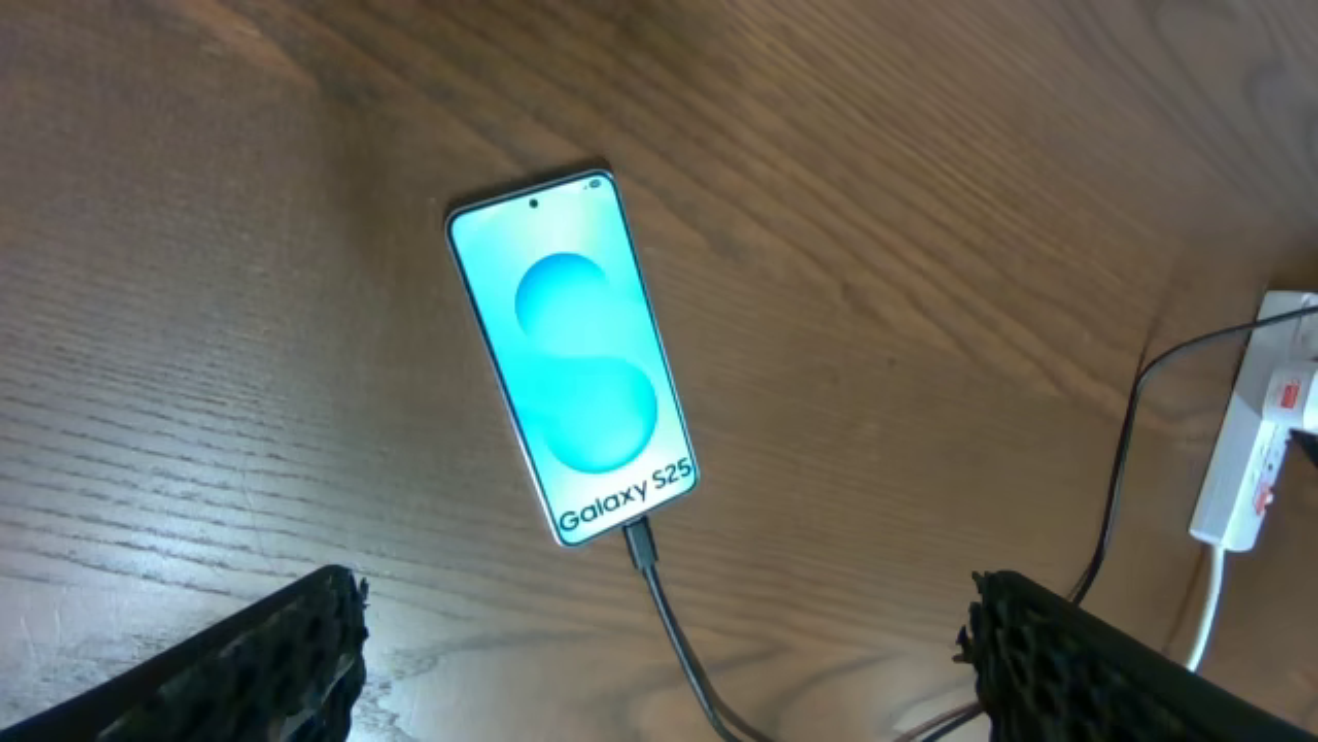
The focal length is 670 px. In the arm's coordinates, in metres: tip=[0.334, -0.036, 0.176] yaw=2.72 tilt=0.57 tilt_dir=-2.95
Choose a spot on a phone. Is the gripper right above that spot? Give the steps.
Phone: pixel (542, 238)
Where the gripper would land: (440, 395)
Error right in the image ≈ 0.038 m
Error up in the image ≈ 0.061 m
Image right, in the arm's axes = (cos(yaw), sin(yaw)) = (cos(2.72), sin(2.72)) = (-0.912, 0.409)
Image up, in the arm's axes = (-sin(yaw), cos(yaw)) = (-0.409, -0.912)
Move = error right * image right + error up * image up = 0.038 * (-0.912, 0.409) + 0.061 * (-0.409, -0.912) = (-0.060, -0.040) m
New position = tip + move = (0.334, -0.036) + (-0.060, -0.040) = (0.274, -0.076) m
Length of the move = sqrt((-0.060)^2 + (-0.040)^2) = 0.072 m
Lined up (within 0.02 m)? 0.072 >= 0.02, so no
